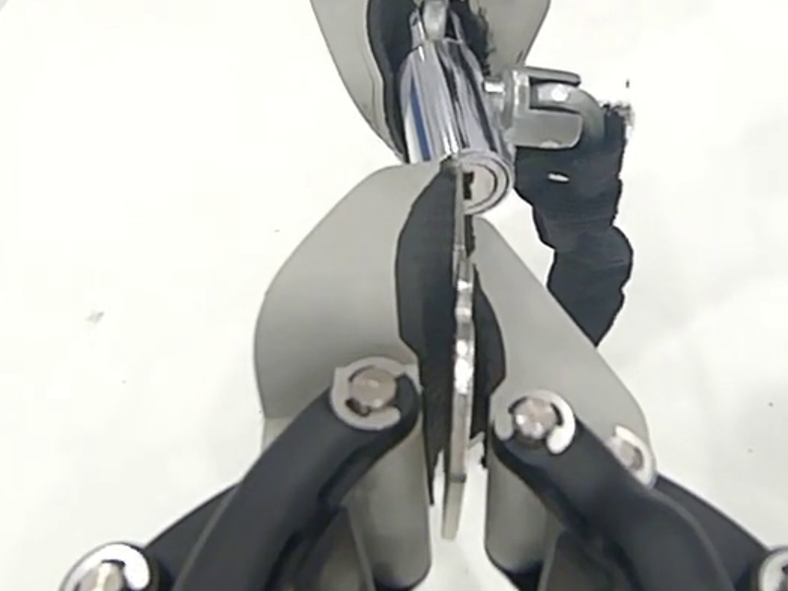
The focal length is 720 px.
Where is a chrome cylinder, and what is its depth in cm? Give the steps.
Location: (447, 104)
Edges: (403, 121), (489, 95)
Apparent size = √((489 - 403)² + (121 - 95)²) = 90 px
Actual size ≈ 1.8 cm
Distance from the camera = focal length × actual size / apparent size = 720 × 1.8 / 90 = 14.4 cm
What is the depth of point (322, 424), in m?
0.09
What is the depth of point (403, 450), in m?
0.09
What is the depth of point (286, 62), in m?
0.48
